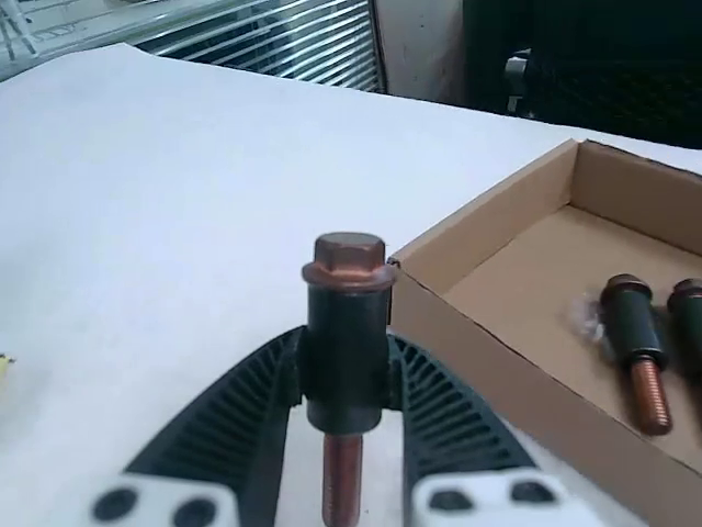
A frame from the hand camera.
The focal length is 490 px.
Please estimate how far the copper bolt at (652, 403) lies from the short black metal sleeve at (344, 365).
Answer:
144 millimetres
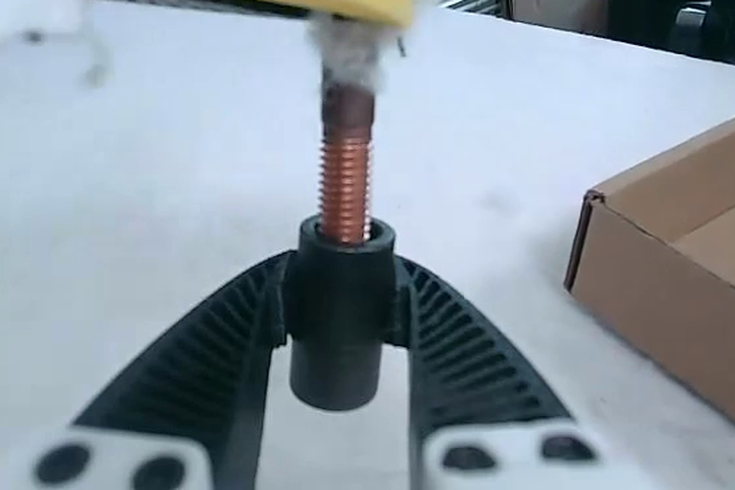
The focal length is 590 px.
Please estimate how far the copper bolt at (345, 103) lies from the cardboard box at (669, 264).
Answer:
110 millimetres
